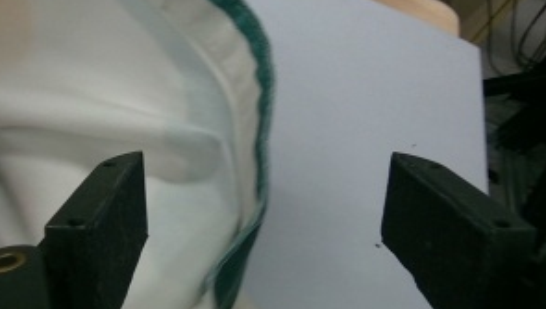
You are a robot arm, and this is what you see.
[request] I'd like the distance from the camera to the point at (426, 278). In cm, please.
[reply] 8.7 cm
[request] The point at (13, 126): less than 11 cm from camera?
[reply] no
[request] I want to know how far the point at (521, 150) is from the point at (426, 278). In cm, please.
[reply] 139.7 cm
